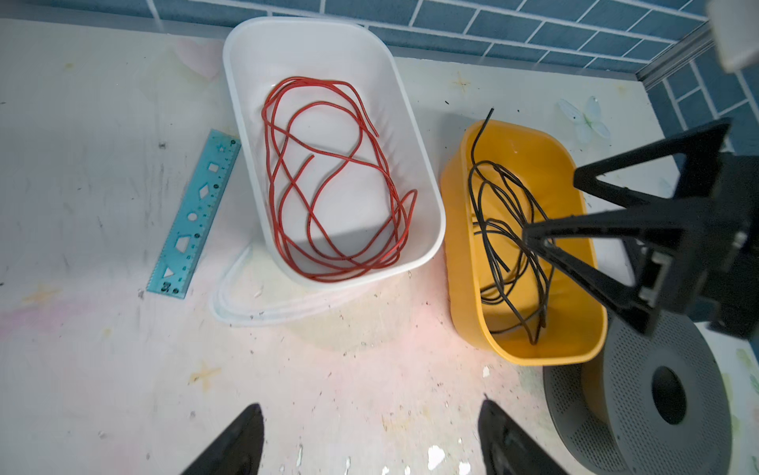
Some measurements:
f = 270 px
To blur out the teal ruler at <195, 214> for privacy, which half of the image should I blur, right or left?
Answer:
left
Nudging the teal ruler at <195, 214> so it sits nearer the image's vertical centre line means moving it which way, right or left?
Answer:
right
